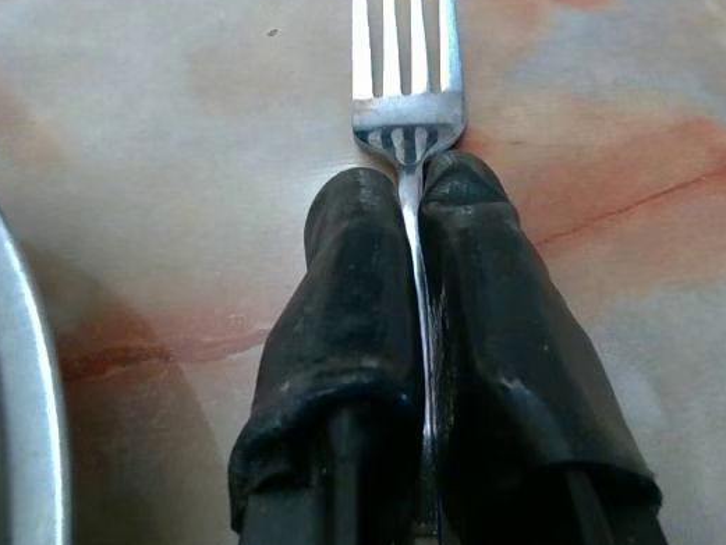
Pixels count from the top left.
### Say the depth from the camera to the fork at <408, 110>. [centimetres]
Its depth is about 12.3 centimetres.

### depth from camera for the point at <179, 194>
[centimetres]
The camera is 11.3 centimetres from the point at <179, 194>.

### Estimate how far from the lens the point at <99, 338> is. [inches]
Roughly 3.9 inches.

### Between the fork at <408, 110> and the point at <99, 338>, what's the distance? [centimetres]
roughly 7.6 centimetres

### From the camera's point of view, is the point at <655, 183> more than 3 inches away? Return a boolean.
True

